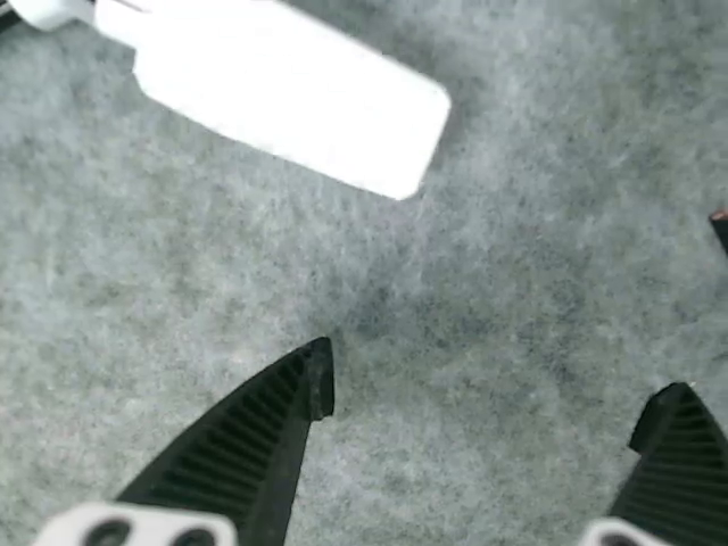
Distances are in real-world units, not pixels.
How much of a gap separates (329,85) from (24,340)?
3.75 inches

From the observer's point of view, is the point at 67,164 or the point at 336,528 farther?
the point at 336,528

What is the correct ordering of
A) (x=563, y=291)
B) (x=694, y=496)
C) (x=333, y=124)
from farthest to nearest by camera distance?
(x=563, y=291) → (x=333, y=124) → (x=694, y=496)

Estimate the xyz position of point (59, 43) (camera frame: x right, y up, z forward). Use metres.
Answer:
(-0.065, 0.049, 0.112)

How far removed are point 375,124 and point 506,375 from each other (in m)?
0.07

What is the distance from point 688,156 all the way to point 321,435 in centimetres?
11.2

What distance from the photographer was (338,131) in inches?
4.24

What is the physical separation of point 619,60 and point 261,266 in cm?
9.4

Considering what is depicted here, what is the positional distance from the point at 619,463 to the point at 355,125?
11.1 cm

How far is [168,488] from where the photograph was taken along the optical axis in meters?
0.08

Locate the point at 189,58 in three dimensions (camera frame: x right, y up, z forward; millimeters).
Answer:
(-33, 40, 100)

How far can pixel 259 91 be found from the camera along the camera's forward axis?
103 mm

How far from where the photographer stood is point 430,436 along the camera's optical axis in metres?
0.13

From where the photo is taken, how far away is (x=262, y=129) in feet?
0.35

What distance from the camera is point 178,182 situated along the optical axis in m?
0.12

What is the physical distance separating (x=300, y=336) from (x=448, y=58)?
7.3 centimetres

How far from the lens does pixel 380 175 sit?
11.2 centimetres

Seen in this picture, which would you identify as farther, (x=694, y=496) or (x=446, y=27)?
(x=446, y=27)

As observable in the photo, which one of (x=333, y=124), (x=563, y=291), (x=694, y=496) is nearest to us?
(x=694, y=496)

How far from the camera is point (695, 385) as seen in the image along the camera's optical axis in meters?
0.13

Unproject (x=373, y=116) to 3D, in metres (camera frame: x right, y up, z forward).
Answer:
(0.003, 0.031, 0.107)

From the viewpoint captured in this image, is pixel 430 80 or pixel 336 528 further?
pixel 336 528

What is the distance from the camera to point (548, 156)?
0.397 ft
